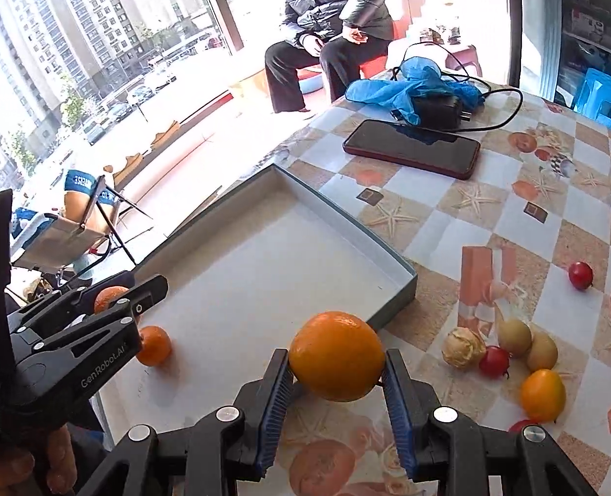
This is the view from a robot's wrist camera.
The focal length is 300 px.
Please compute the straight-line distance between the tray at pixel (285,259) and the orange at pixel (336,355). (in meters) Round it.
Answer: Around 0.19m, point to point.
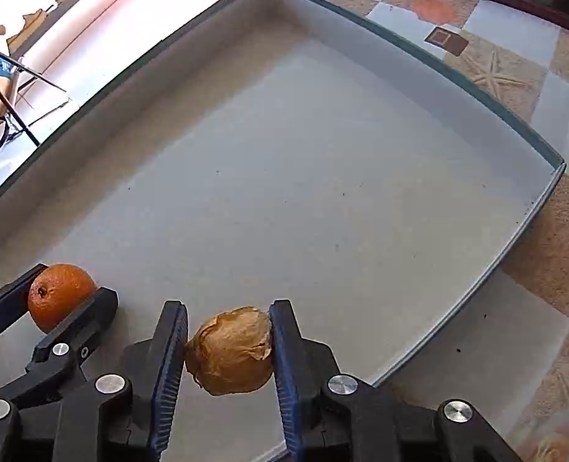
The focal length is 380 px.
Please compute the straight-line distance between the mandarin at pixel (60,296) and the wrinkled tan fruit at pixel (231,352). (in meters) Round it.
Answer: Around 0.10m, point to point.
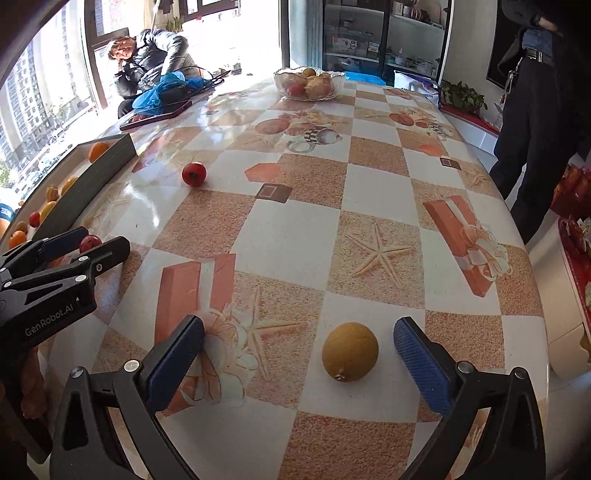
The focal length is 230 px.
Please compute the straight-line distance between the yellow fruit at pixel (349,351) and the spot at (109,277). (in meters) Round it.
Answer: Around 0.17m, point to point.
